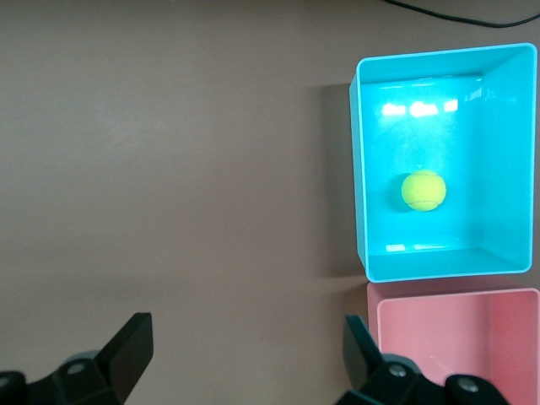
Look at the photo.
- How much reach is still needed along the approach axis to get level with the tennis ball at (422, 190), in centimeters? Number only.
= 35.0
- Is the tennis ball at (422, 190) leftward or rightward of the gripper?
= right
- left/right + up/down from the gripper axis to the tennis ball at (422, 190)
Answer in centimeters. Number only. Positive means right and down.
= 24.9, -4.1
